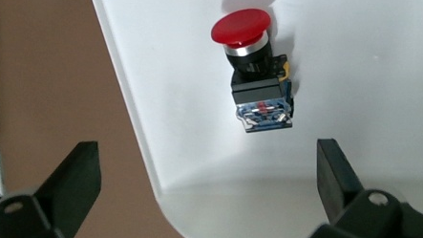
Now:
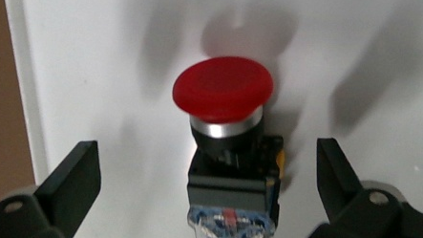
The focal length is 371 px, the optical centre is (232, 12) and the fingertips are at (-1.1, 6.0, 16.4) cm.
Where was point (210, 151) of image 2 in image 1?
[241, 66]
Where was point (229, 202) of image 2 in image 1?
[259, 96]
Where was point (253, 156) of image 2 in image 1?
[267, 65]
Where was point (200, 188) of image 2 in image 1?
[239, 92]
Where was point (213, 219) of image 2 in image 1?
[252, 111]
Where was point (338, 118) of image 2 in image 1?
[318, 35]
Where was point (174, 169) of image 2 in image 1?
[222, 92]
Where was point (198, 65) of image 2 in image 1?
[223, 18]
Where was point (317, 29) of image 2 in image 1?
out of view
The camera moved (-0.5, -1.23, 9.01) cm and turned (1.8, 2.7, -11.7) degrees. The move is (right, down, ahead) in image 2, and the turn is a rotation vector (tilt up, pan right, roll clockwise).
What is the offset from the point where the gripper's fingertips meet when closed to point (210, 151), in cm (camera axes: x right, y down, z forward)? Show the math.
Match in image 1: (241, 66)
Lens distortion: small
With the camera's turn undone = (241, 66) rotated by (-1.8, -2.7, 11.7) degrees = (211, 77)
Disparity in y = 77 − 151 = -74 px
Pixels from centre = 77 − 12 = 65 px
Depth = (focal length × move down − pixels from centre × move ahead) / disparity = (371 × (-1.23) − 65 × 9.01) / (-74) = (-456.33 − 585.65) / (-74) = -1041.98 / (-74) = 14.1 cm
Right of the camera = (x − centre x) × depth / focal length = (210 − 232) × 14.1 / 371 = -0.8 cm
Down from the camera = (y − centre y) × depth / focal length = (151 − 12) × 14.1 / 371 = 5.3 cm
Offset = (right, down, depth) − fingertips = (-0.8, 5.3, 14.1) − (-1.1, 6.0, 16.4) = (0.3, -0.7, -2.3) cm
Would closing now pinch that exact spot? yes
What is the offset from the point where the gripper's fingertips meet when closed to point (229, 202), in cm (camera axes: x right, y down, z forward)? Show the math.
Match in image 1: (259, 96)
Lens distortion: small
With the camera's turn undone = (259, 96) rotated by (-1.8, -2.7, 11.7) degrees = (223, 110)
Disparity in y = 110 − 202 = -92 px
Pixels from centre = 110 − 12 = 98 px
Depth = (focal length × move down − pixels from centre × move ahead) / disparity = (371 × (-1.23) − 98 × 9.01) / (-92) = (-456.33 − 882.98) / (-92) = -1339.31 / (-92) = 14.6 cm
Right of the camera = (x − centre x) × depth / focal length = (229 − 232) × 14.6 / 371 = -0.1 cm
Down from the camera = (y − centre y) × depth / focal length = (202 − 12) × 14.6 / 371 = 7.5 cm
Offset = (right, down, depth) − fingertips = (-0.1, 7.5, 14.6) − (-1.1, 6.0, 16.4) = (1.0, 1.5, -1.8) cm
Would closing now pinch that exact spot? maybe
